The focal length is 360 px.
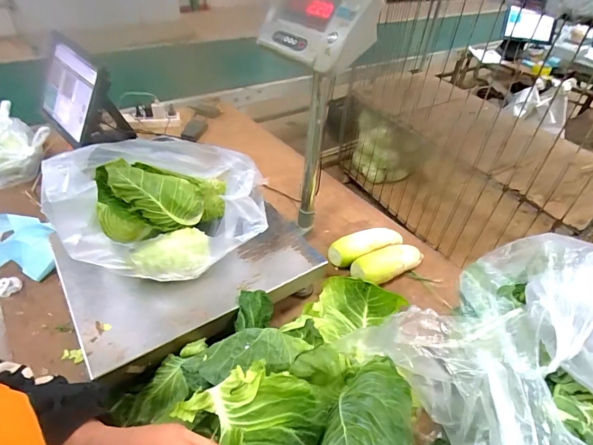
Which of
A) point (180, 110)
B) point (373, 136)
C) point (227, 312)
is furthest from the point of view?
point (373, 136)

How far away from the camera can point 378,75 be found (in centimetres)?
212.6

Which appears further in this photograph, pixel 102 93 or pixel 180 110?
pixel 180 110

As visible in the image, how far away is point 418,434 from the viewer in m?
0.663

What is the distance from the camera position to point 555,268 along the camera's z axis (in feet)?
1.899

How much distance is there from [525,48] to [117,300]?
2.724 metres

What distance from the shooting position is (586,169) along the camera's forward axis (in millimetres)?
1457

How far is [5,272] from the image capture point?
0.862 m

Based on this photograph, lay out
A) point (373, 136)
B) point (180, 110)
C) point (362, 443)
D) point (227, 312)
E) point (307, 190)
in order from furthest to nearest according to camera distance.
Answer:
point (373, 136), point (180, 110), point (307, 190), point (227, 312), point (362, 443)

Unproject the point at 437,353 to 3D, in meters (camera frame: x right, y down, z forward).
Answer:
(0.202, 0.187, 0.518)

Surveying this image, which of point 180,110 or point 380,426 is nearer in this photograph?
point 380,426

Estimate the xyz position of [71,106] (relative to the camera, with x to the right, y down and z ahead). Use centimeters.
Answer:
(-67.2, -34.9, 109.7)

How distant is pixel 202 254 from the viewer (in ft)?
2.350

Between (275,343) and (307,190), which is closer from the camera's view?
(275,343)

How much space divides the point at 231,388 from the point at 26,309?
553mm

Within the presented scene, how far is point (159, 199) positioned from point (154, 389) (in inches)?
13.31

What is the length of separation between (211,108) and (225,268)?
86.6 cm

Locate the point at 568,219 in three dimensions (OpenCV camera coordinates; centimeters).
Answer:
(97.8, -1.2, 129.0)

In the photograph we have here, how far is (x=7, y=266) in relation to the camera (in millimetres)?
875

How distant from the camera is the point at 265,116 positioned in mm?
2610

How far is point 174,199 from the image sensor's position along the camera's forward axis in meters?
0.701

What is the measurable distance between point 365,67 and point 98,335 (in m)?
1.989

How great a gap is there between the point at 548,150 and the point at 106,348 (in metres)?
1.662
